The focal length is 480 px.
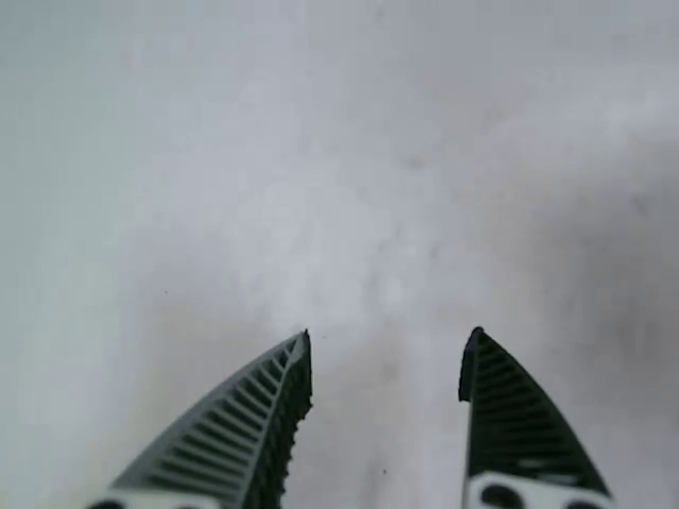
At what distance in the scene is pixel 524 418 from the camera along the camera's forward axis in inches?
3.71

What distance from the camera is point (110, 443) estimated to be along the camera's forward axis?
200 millimetres

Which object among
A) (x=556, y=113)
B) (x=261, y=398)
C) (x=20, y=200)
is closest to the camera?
(x=261, y=398)

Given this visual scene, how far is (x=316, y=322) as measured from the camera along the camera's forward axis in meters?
0.188

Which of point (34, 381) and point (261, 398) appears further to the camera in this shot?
point (34, 381)

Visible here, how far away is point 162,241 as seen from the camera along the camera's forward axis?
0.228 m

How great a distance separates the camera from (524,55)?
0.642 ft

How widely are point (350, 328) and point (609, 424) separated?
8.9 cm

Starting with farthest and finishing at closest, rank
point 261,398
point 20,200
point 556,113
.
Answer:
point 20,200
point 556,113
point 261,398

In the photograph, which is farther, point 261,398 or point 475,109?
point 475,109

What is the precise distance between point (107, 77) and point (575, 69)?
0.243 metres

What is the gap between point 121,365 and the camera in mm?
213

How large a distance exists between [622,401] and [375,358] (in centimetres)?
7.9

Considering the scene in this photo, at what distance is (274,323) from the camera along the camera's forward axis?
194 mm

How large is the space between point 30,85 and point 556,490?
346mm

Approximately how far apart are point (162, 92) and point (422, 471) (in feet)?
0.734

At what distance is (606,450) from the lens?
0.467 feet

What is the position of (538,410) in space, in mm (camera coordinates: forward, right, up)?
(96, 40, -31)

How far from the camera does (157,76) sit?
0.862 ft

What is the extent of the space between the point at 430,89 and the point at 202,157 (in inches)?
4.45

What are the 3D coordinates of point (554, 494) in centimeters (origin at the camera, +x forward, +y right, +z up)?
(7.7, 3.4, -3.8)

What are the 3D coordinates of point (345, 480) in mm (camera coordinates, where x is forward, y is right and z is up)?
(165, 2, -77)

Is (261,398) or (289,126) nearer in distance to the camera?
(261,398)
